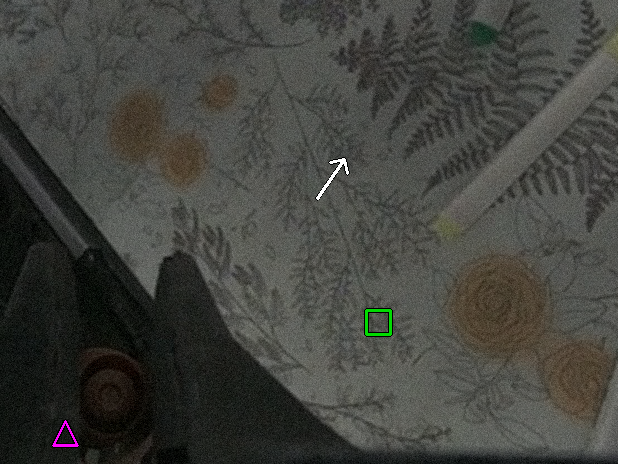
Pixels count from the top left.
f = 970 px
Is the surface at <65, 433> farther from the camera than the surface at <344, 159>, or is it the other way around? The surface at <344, 159>
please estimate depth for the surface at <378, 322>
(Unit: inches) Around 16.6 in
